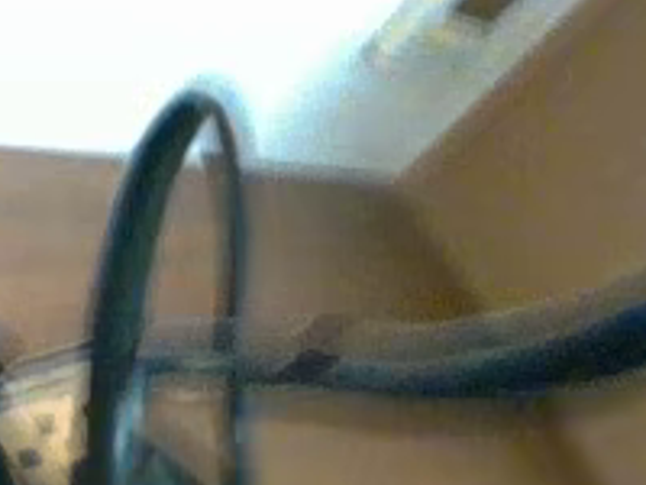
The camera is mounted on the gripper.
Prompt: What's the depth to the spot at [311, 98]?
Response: around 0.903 metres

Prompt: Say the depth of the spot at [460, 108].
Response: around 1.082 metres

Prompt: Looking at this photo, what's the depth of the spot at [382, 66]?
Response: around 0.928 metres

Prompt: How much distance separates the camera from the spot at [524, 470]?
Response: around 0.915 metres

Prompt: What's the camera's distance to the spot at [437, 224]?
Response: around 1.130 metres

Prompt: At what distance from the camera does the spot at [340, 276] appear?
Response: around 0.920 metres

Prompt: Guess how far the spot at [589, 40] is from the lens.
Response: around 1.047 metres

